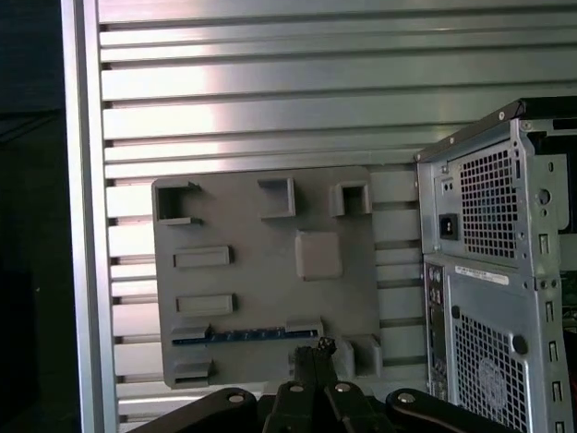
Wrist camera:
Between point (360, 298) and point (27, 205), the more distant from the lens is point (27, 205).
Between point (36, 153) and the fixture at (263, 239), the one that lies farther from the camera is point (36, 153).
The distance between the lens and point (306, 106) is 15 inches.
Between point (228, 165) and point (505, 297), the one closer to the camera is point (505, 297).
